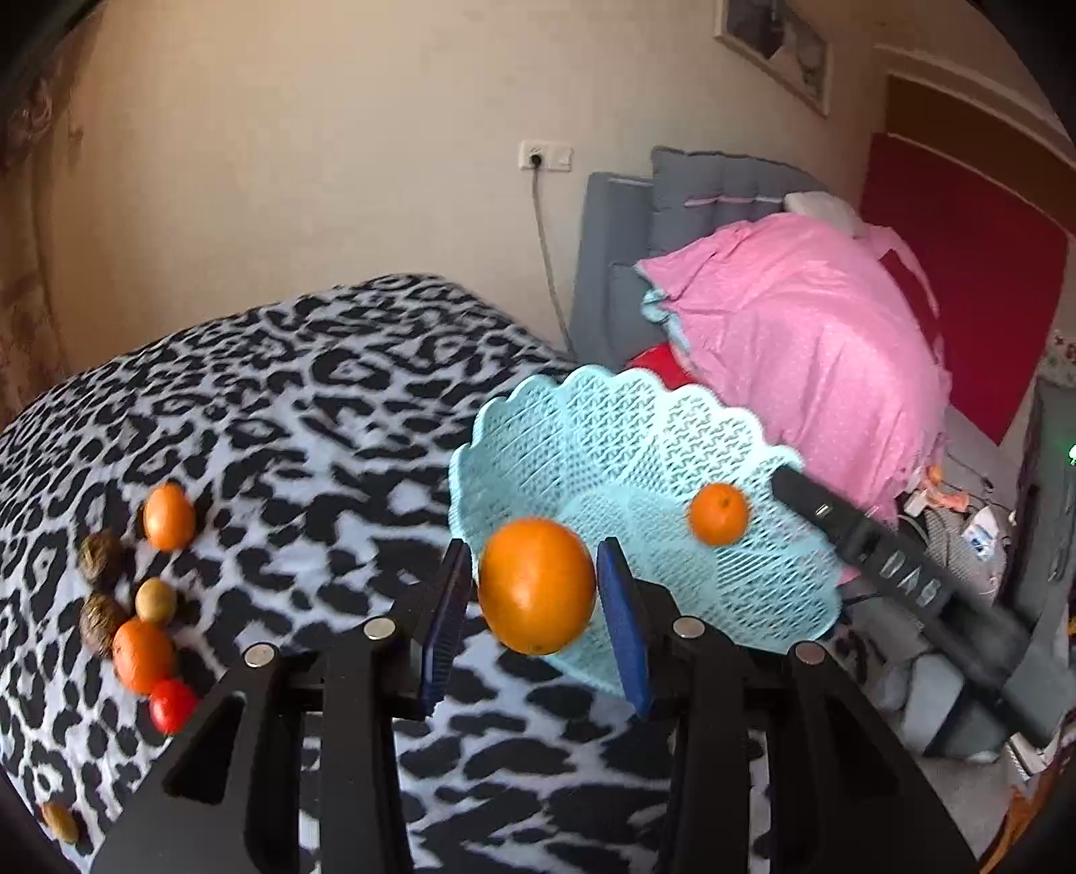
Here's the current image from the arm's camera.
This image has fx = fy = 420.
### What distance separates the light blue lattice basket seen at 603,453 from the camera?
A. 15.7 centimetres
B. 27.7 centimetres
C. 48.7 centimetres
B

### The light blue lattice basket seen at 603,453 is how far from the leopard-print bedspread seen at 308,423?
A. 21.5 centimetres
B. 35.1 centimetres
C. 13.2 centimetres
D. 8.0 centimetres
A

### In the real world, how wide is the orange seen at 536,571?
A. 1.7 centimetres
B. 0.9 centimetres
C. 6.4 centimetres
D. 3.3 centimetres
D

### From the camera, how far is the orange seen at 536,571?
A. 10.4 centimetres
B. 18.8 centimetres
A

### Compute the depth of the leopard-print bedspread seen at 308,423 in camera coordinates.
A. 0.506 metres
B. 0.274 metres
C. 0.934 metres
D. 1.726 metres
B

